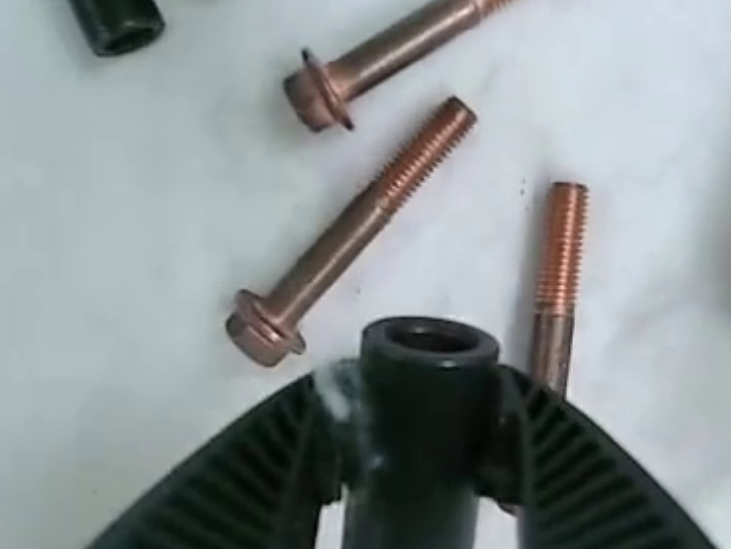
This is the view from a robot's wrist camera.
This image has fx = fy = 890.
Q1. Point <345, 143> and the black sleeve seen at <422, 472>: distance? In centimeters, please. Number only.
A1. 10.4

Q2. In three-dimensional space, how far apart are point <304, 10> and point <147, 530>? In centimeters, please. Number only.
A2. 13.8

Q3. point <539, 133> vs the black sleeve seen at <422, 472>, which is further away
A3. point <539, 133>

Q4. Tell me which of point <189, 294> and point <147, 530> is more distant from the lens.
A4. point <189, 294>

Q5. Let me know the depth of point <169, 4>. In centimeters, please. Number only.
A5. 21.0

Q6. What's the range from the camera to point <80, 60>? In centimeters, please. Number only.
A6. 21.7

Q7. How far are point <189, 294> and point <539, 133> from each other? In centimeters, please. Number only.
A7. 9.1

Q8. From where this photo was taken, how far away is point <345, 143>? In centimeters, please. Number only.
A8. 20.6

